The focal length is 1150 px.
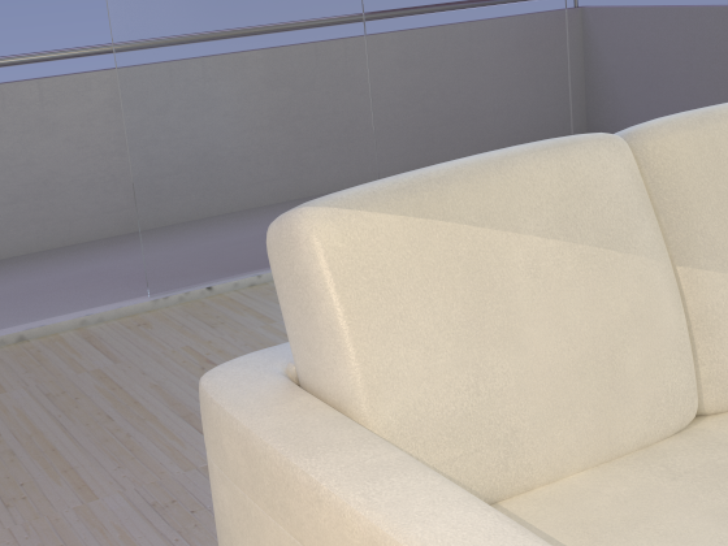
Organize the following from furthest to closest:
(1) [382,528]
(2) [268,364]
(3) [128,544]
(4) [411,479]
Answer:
(3) [128,544] > (2) [268,364] > (4) [411,479] > (1) [382,528]

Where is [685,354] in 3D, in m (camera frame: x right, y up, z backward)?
(0.53, -0.13, -1.89)

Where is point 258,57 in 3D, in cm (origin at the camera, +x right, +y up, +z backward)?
(-39, 79, -421)

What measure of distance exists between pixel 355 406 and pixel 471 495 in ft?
1.06

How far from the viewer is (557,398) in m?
1.73

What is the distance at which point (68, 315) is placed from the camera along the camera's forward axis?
407cm

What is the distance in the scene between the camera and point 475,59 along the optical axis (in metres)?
4.69

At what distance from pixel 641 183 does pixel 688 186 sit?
0.29ft

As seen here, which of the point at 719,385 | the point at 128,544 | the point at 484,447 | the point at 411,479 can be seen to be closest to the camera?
the point at 411,479

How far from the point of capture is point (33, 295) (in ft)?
14.3

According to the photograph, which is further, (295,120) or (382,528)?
(295,120)

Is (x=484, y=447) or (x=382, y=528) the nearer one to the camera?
(x=382, y=528)

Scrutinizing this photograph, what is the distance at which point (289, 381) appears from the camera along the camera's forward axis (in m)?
1.73

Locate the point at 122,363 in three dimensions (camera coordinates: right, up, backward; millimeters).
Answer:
(-755, -282, -3631)

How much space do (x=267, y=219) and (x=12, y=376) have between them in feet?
3.83

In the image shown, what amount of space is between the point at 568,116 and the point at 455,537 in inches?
156

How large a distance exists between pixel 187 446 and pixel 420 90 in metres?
2.12

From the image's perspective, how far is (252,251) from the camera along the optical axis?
4.35 metres

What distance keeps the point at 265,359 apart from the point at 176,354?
1899 mm

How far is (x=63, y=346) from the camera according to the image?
385 centimetres

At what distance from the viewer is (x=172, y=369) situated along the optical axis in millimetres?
3530

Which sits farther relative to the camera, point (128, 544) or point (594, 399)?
point (128, 544)

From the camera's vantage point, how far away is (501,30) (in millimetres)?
4733
